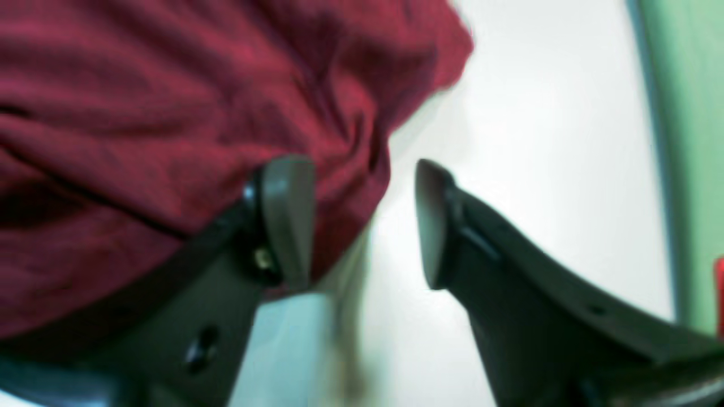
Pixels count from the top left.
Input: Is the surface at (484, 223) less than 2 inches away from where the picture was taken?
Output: Nope
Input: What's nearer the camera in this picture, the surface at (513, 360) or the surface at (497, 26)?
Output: The surface at (513, 360)
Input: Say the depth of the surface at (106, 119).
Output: 4.7 inches
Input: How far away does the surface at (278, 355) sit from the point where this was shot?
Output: 4.7 inches
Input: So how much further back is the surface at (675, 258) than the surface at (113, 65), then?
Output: 1.9 inches
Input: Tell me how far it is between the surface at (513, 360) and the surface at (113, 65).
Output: 6.7 inches
